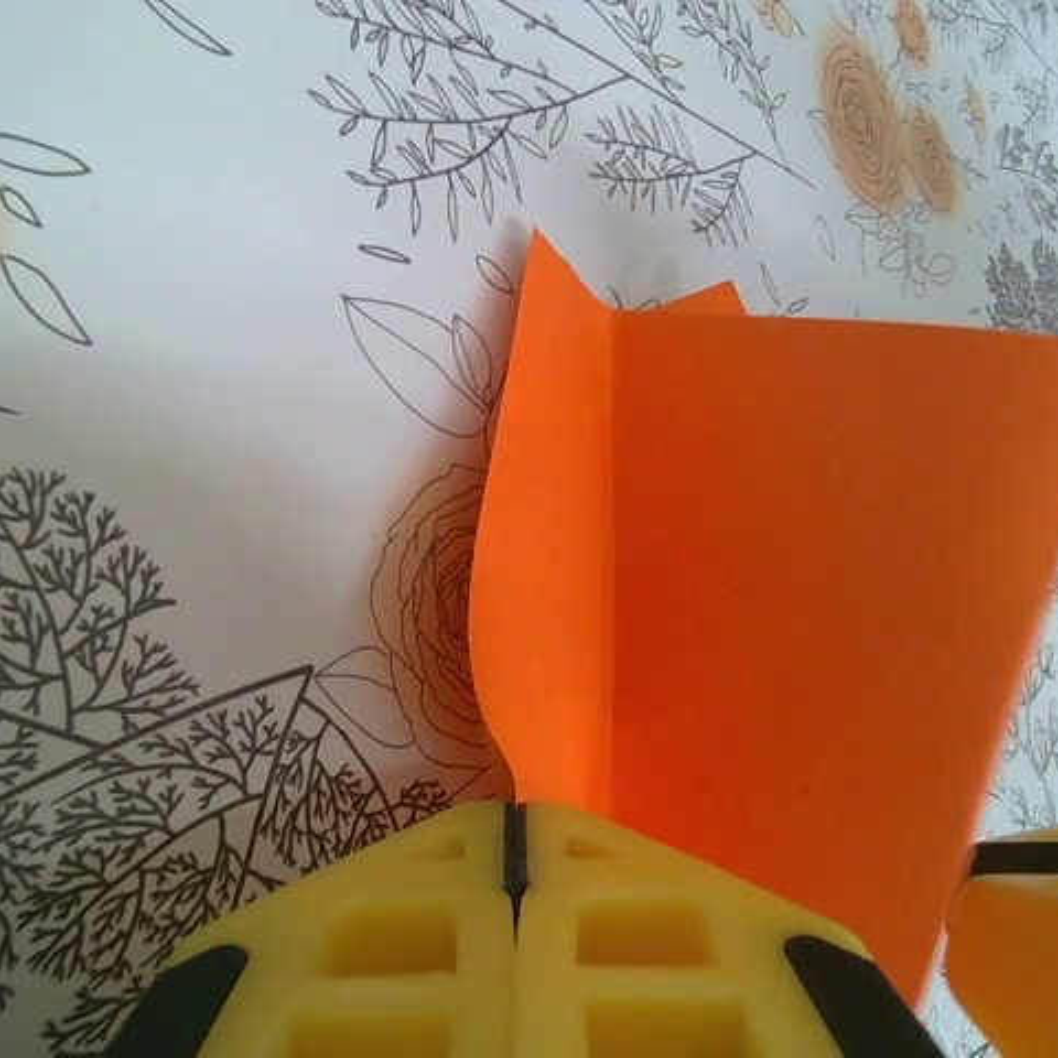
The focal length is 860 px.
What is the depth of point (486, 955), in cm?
6.2
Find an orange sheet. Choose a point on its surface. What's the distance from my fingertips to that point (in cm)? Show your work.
Where the fingertips would meet: pixel (515, 844), depth ≈ 9.4 cm
Orange sheet: pixel (772, 538), depth ≈ 11.3 cm
Forward = object depth - fingertip depth = 11.3 - 9.4 = 1.9 cm
Right of the fingertips ≈ 3.4 cm
Down from the fingertips ≈ -3.3 cm
Total distance = sqrt(forward^2 + right^2 + down^2) = sqrt(1.9^2 + 3.4^2 + (-3.3)^2) = 5.1 cm
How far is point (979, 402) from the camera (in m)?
0.100
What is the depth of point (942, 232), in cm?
24.0
